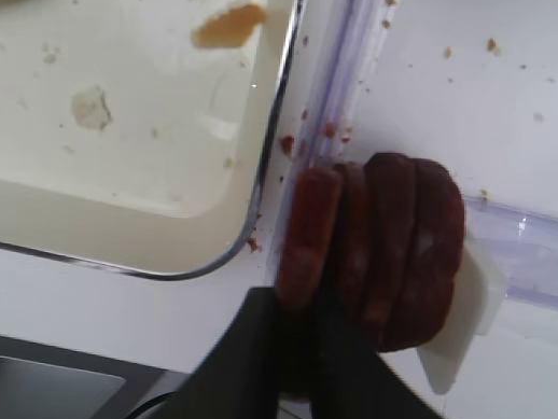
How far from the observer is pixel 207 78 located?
0.542 ft

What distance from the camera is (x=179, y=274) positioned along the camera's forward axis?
169 mm

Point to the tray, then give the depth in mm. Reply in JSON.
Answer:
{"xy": [109, 168], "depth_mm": 181}

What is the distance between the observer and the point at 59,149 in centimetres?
17.8

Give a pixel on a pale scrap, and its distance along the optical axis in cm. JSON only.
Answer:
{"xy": [91, 109], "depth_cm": 17.2}

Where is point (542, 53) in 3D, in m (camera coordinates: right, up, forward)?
(0.081, 0.048, 0.159)

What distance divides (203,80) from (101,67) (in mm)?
32

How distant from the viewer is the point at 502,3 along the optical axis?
154mm

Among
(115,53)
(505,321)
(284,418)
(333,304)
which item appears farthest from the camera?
(284,418)

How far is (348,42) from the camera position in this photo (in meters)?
0.161

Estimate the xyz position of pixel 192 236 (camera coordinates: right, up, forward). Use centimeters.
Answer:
(-3.0, -0.9, 18.1)

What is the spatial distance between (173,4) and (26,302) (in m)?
0.129

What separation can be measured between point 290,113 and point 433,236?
68 mm

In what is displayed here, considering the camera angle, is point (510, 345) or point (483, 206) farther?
point (510, 345)

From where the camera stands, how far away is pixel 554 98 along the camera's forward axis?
0.165 meters

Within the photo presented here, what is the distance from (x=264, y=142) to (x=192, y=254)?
48 millimetres

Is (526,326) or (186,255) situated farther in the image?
(526,326)

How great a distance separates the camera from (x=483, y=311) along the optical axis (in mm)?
130

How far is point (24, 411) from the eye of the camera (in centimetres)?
43.1
